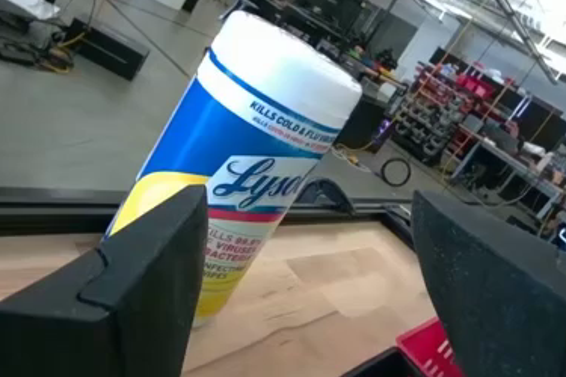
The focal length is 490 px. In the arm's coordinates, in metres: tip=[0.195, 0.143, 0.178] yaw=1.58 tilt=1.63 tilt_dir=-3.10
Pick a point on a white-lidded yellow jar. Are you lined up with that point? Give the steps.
White-lidded yellow jar: at (249, 169)
Spot straight below the gripper: below the picture
Error right in the picture ≈ 0.012 m
Error up in the picture ≈ 0.175 m
Picture right, in the arm's axes = (cos(yaw), sin(yaw)) = (cos(1.58), sin(1.58)) = (-0.009, 1.000)
Picture up, in the arm's axes = (-sin(yaw), cos(yaw)) = (-1.000, -0.009)
Move = error right × picture right + error up × picture up = 0.012 × (-0.009, 1.000) + 0.175 × (-1.000, -0.009) = (-0.175, 0.010) m
New position = tip + move = (0.195, 0.143) + (-0.175, 0.010) = (0.020, 0.153) m
Length of the move = √((-0.175)² + 0.010²) = 0.175 m
Lined up (within 0.02 m)? 0.175 ≥ 0.02, so no
